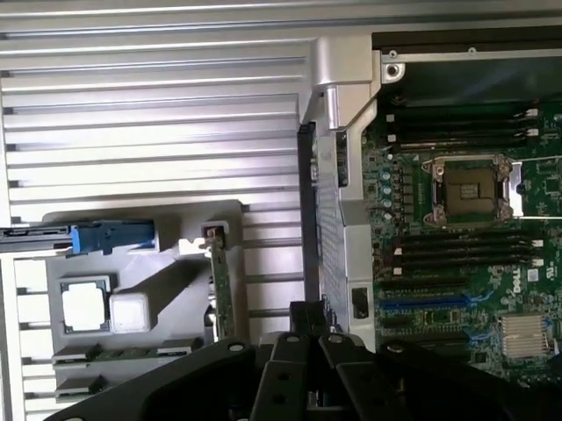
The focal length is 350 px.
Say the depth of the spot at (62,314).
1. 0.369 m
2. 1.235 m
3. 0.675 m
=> 1
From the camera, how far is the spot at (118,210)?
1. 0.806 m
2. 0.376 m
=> 2
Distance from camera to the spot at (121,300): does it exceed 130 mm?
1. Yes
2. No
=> 1
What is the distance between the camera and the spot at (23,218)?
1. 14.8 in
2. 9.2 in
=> 1
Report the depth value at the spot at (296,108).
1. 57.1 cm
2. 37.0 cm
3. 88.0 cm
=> 2
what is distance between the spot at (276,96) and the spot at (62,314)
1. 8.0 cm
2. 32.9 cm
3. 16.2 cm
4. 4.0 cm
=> 2
